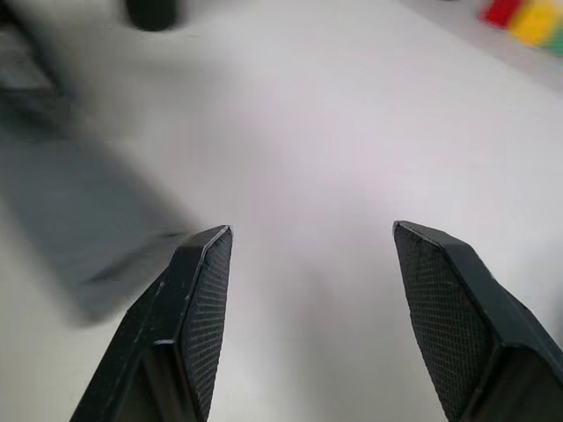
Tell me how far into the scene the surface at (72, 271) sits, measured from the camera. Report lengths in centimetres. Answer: 17.5 cm
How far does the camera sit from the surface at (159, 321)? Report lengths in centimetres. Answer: 6.1 cm
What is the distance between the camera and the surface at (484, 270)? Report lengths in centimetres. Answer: 6.7 cm
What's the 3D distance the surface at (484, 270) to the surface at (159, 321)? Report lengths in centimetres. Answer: 6.2 cm
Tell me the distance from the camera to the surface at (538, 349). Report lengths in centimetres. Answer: 5.5 cm
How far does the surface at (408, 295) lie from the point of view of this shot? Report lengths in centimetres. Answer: 9.3 cm
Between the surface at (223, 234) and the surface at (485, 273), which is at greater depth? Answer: the surface at (223, 234)
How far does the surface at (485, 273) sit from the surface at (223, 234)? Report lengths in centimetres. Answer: 6.0 cm
